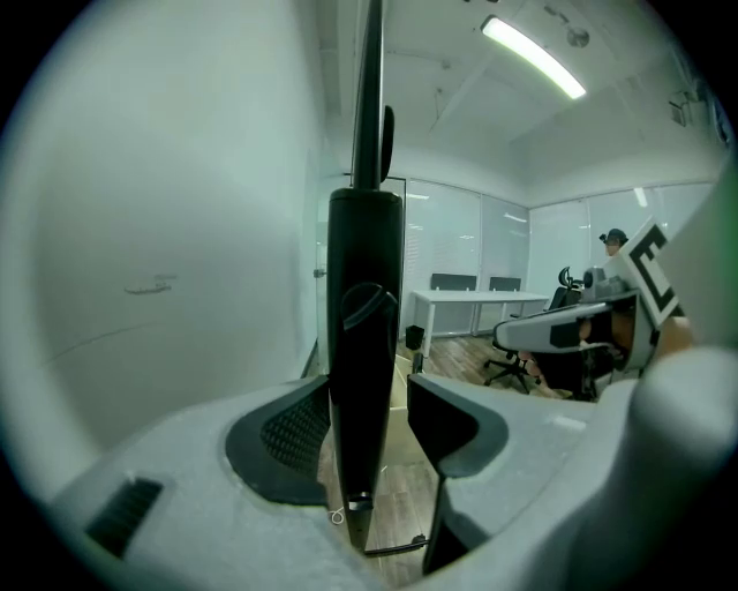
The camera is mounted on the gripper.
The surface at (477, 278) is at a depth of 2.57 m.
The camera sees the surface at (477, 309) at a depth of 2.62 m.
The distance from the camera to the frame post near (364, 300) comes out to 0.07 m.
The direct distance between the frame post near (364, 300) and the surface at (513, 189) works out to 3.91 m.
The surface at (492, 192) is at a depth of 2.31 m.
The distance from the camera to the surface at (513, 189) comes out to 2.32 m.
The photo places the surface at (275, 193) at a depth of 0.84 m.
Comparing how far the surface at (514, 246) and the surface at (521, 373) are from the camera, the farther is the surface at (514, 246).
